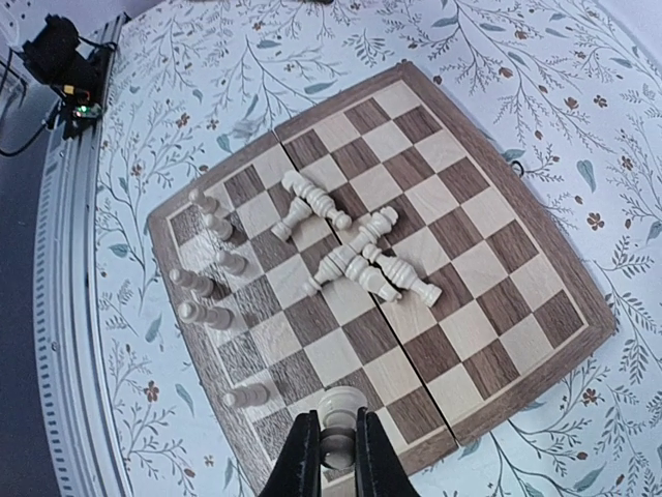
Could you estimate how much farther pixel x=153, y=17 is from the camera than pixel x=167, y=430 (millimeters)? roughly 213 mm
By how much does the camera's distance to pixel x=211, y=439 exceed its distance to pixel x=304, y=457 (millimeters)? roughly 179 mm
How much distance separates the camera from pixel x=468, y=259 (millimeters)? roughly 229 mm
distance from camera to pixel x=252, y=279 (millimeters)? roughly 256 mm
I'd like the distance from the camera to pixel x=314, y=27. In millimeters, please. roughly 366 mm
